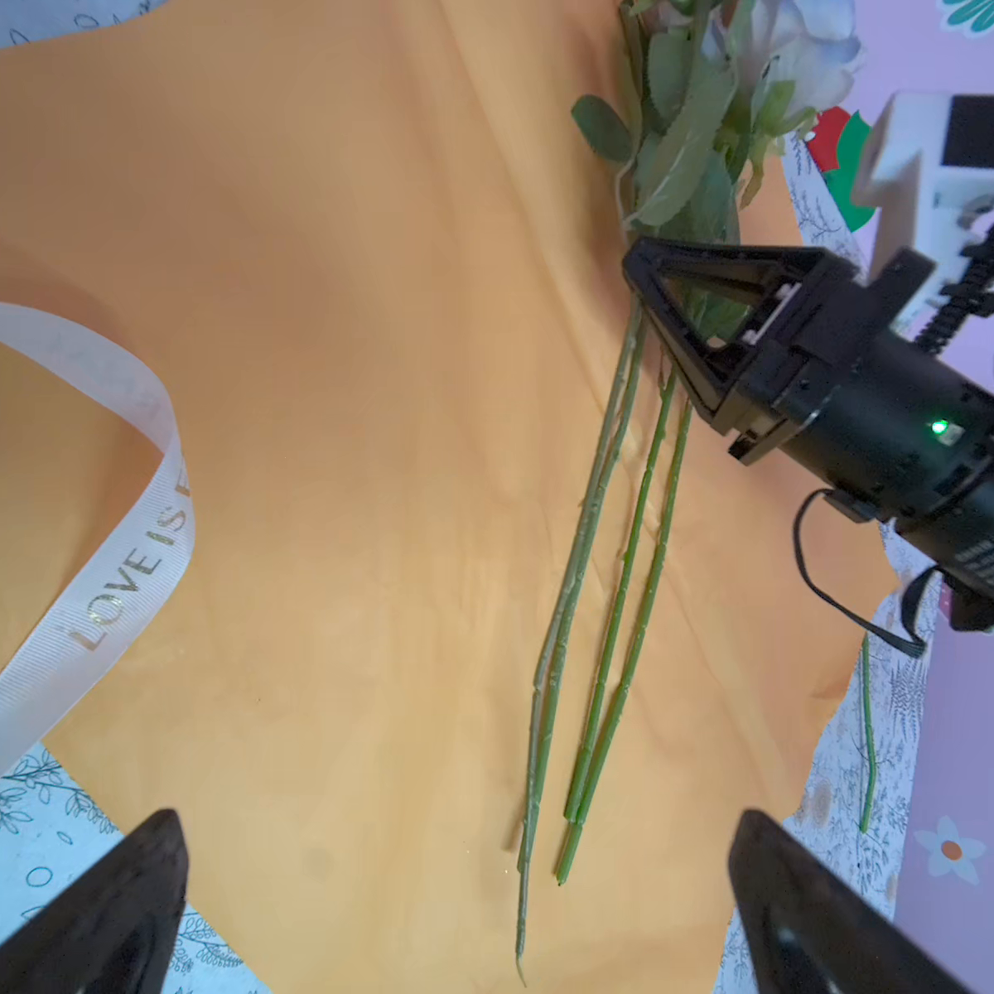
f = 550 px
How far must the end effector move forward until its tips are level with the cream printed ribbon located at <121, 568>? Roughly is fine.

About 9 cm.

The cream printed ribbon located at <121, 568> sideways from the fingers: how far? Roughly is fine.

Left by 11 cm.

